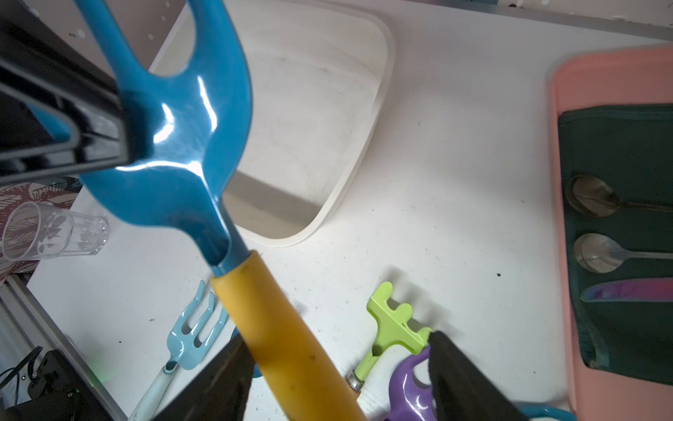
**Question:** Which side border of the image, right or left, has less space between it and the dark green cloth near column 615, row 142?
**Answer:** right

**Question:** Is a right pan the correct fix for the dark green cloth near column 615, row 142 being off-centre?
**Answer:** yes

